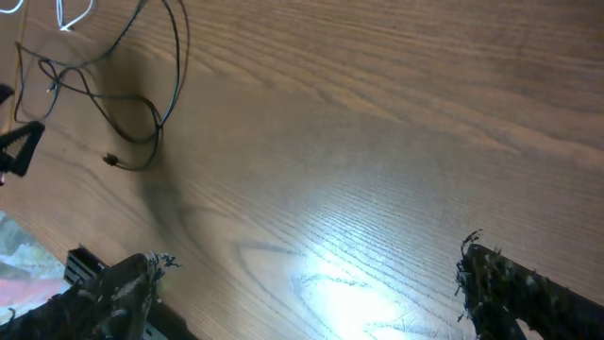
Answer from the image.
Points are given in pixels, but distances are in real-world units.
the spot at pixel (x=369, y=293) to the spot at pixel (x=109, y=193) straight line - 19 in.
the spot at pixel (x=515, y=170) depth value - 11 in.
straight-line distance the spot at pixel (x=515, y=170) to the spot at pixel (x=246, y=188) - 12 in.
